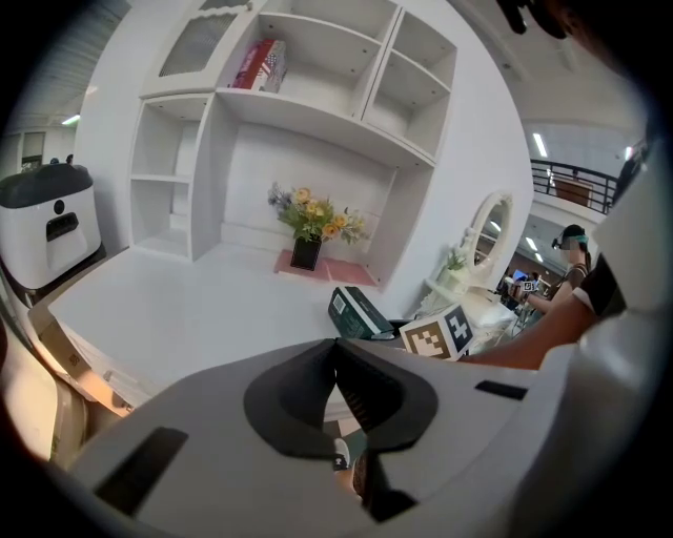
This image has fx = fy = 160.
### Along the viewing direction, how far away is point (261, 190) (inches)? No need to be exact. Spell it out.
twenty-three inches

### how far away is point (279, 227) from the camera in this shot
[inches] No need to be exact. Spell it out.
twenty-six inches

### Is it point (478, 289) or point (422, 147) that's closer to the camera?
point (422, 147)

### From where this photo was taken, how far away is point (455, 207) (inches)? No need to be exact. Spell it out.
thirty-two inches

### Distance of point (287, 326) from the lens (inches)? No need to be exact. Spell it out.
fourteen inches

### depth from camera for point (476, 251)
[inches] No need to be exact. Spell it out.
forty-one inches

